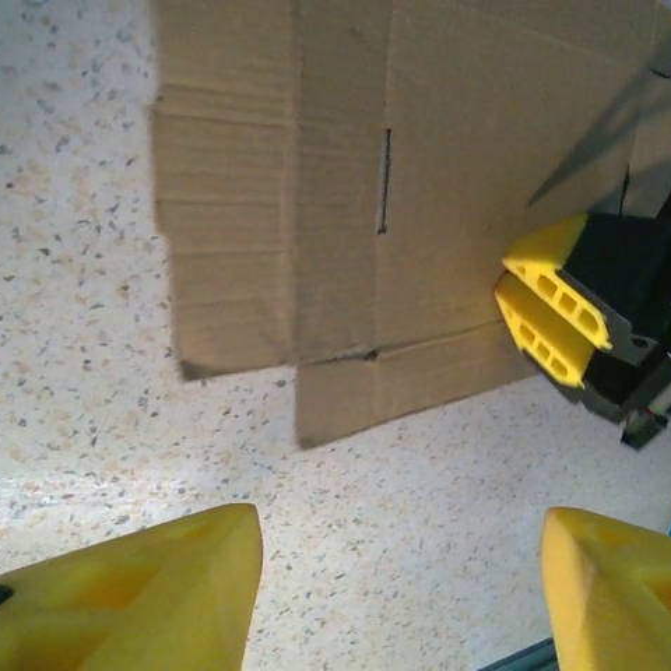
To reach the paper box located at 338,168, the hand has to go left.
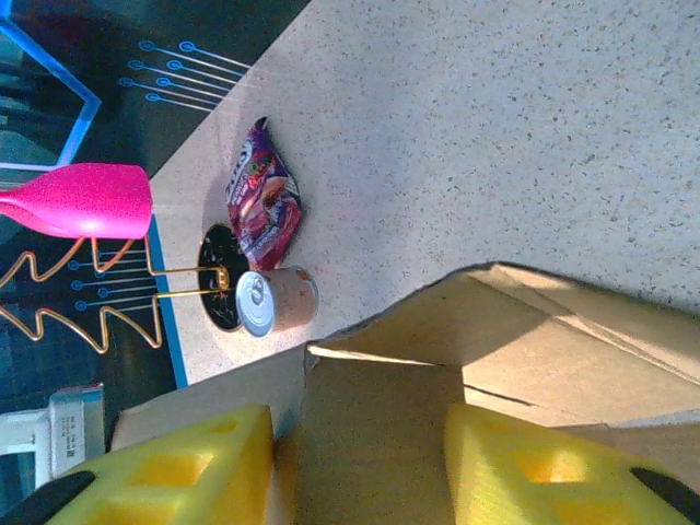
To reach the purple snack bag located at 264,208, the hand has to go left.
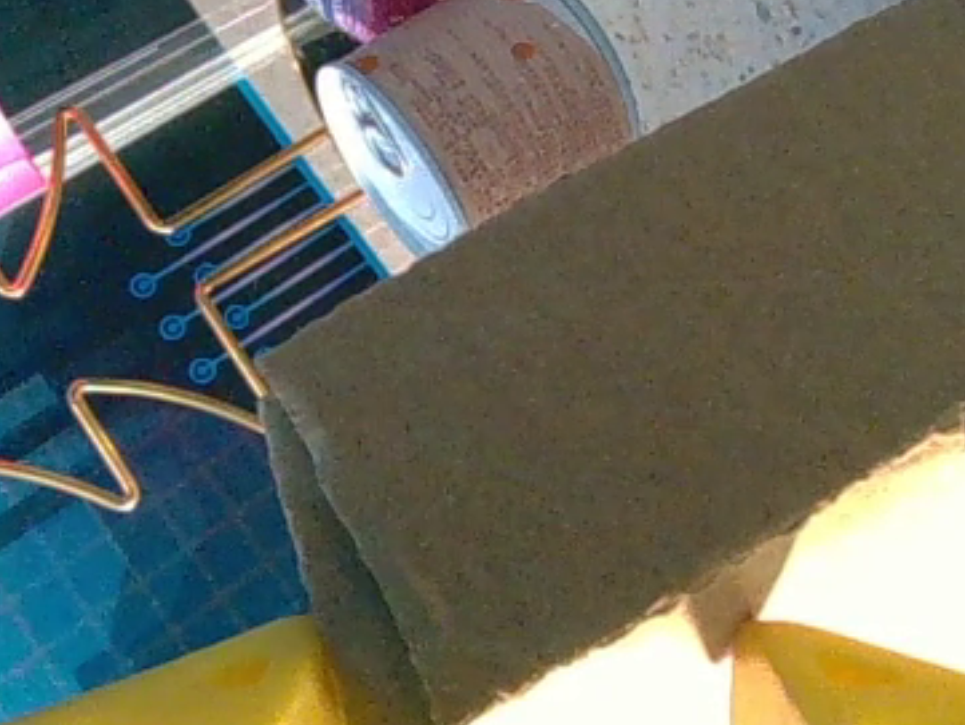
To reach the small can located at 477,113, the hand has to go left.
